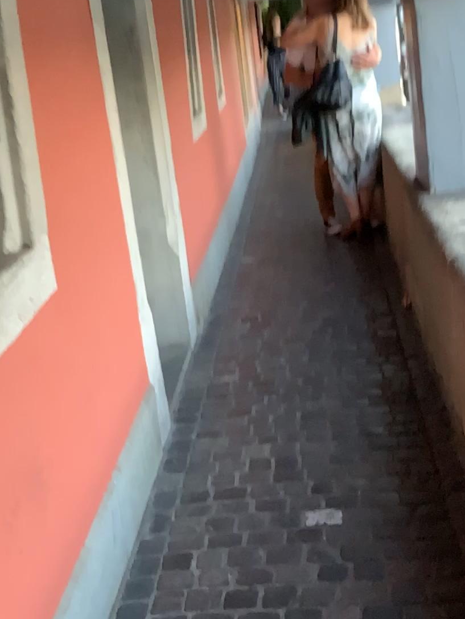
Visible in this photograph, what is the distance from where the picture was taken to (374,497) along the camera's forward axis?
2.73 meters

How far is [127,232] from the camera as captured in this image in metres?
3.08

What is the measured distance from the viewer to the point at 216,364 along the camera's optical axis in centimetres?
397

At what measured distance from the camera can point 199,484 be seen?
2933mm

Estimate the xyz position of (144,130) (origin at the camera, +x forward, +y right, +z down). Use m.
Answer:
(3.87, -0.37, -0.76)

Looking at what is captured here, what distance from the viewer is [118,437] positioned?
2.68 meters

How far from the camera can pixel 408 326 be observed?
4107 mm

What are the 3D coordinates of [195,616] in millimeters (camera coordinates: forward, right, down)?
(2264, -90, 755)

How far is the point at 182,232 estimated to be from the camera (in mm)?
4479

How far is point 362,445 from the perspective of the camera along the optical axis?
3059 millimetres

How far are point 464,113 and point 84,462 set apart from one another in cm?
234

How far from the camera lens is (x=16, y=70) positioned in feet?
6.55

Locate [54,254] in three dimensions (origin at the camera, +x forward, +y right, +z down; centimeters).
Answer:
(231, -45, -14)
